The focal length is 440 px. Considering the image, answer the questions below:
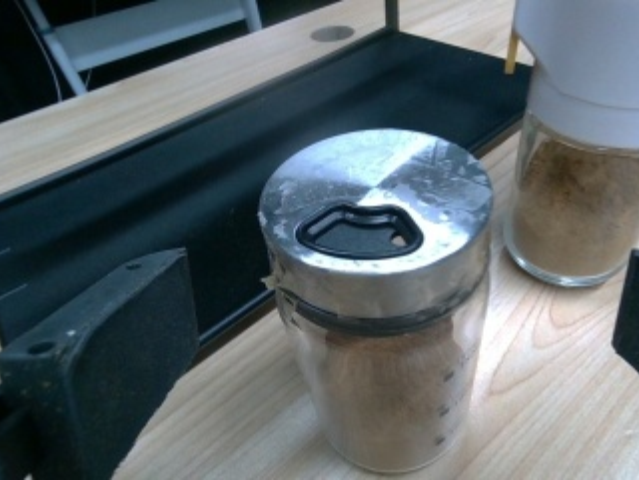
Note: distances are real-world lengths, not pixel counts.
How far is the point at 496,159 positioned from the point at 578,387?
17.1 cm

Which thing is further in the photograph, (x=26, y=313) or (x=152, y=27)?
(x=152, y=27)

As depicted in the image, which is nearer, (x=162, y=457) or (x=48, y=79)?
(x=162, y=457)

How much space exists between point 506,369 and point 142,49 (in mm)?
1766

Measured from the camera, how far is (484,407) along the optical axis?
16.6 cm

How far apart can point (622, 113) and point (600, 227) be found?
0.06 meters

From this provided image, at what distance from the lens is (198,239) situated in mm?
252

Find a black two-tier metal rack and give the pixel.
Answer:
(166,189)

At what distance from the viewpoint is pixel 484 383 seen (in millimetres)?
174

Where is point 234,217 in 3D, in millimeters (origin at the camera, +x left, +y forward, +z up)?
(49, 262, 14)

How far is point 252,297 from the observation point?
218mm

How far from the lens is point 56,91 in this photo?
168.0 centimetres

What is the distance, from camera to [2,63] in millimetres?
1578

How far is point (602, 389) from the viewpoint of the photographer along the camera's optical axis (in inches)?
6.42

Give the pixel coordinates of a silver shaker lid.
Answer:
(382, 301)

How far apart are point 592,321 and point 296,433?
0.458 ft

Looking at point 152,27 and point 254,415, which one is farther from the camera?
point 152,27

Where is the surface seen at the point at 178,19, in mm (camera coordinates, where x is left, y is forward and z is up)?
(530, 1696, 838)

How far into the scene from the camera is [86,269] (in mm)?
247
